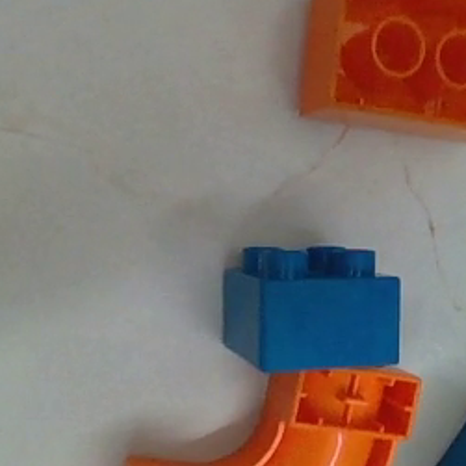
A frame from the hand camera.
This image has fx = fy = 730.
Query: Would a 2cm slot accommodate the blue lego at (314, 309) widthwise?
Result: no
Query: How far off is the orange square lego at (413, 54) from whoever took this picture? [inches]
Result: roughly 6.5in
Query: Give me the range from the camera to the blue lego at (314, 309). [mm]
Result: roughly 151mm
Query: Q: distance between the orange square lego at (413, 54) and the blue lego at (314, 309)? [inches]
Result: roughly 2.5in
